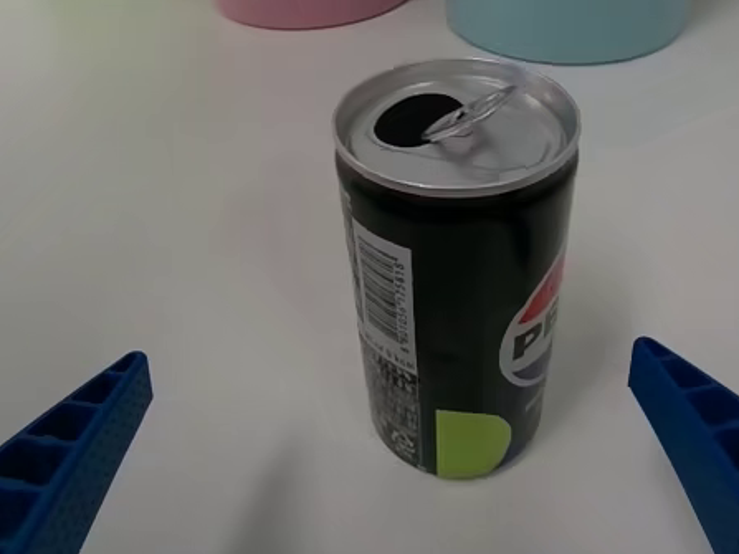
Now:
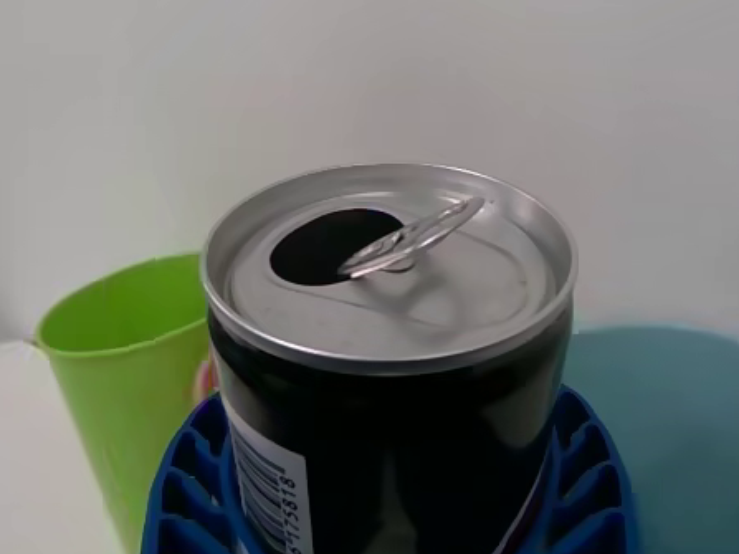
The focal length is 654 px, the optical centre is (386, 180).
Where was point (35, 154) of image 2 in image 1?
out of view
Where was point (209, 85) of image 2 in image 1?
out of view
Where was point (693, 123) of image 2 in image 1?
out of view
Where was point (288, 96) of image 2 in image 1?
out of view
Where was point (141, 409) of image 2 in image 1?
out of view
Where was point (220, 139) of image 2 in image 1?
out of view
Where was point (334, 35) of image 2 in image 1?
out of view
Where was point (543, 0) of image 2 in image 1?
out of view
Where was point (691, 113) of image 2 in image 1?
out of view
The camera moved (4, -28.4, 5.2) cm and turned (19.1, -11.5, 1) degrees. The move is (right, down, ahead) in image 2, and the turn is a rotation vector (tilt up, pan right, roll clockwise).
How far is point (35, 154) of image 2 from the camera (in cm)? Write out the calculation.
In image 1: out of view, so can't triangulate
Depth by eye ~ 74.8 cm
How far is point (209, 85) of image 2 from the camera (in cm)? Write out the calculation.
In image 1: out of view, so can't triangulate
Depth by eye ~ 54.2 cm
